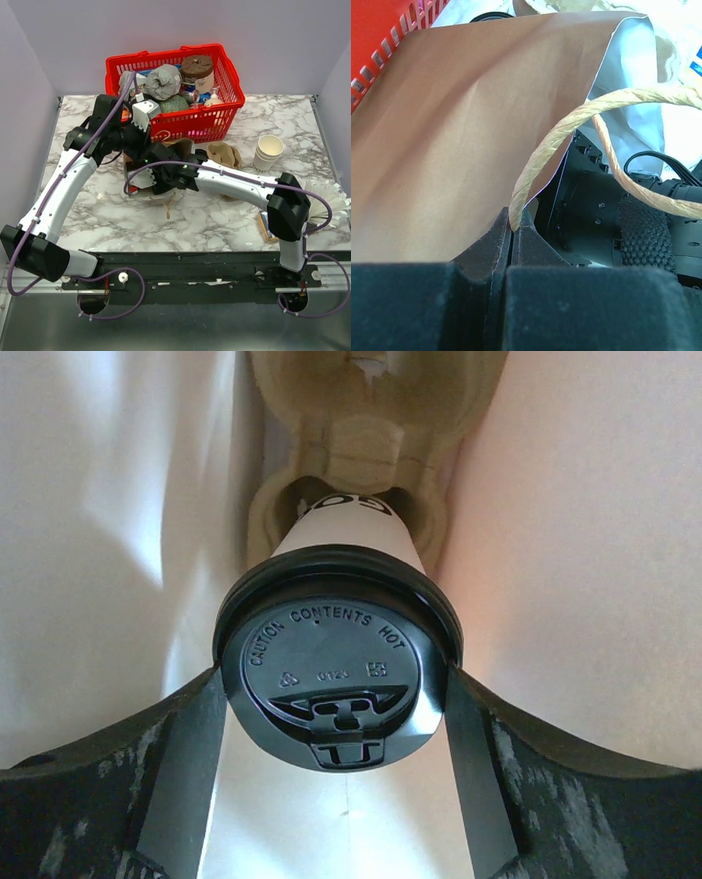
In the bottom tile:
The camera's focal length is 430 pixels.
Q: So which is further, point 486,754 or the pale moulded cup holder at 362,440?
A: the pale moulded cup holder at 362,440
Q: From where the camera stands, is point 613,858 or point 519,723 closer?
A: point 613,858
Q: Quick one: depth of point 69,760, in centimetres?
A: ~7.1cm
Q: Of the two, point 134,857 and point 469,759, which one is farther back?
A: point 469,759
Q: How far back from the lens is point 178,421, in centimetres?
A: ~19.6cm
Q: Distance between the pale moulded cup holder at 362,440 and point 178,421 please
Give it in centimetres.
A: ~8.6cm
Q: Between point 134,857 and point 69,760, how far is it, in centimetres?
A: ~2.4cm
